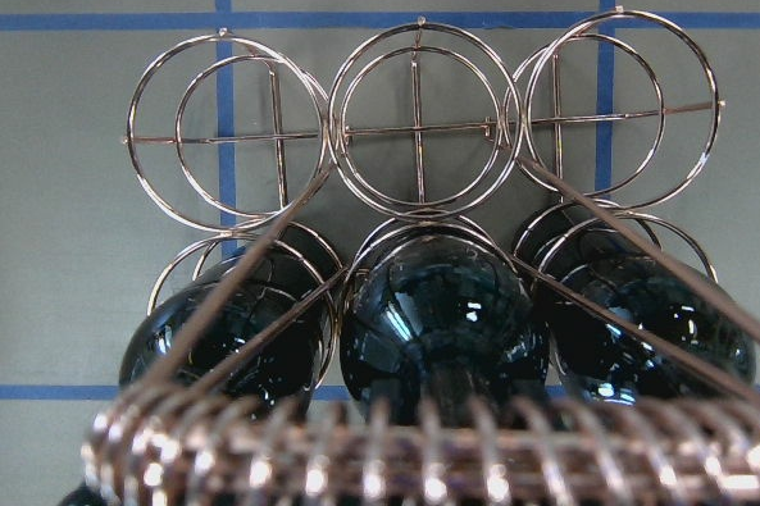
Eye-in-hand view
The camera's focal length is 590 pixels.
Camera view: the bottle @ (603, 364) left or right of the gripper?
Pretty sure it's right.

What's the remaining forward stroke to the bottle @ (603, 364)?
The bottle @ (603, 364): 63 mm.

